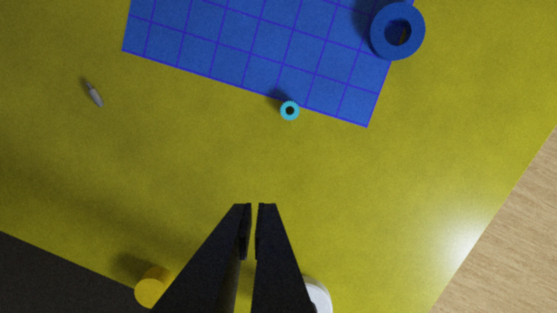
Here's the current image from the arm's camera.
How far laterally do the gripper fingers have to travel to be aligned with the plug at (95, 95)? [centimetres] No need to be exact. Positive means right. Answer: -22
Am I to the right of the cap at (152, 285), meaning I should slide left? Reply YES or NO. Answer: YES.
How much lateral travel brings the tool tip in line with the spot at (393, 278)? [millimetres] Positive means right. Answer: 179
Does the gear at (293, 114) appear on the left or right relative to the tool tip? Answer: right
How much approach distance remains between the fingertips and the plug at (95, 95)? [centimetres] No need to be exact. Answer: 29
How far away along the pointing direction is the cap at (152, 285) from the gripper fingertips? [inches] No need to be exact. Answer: 10
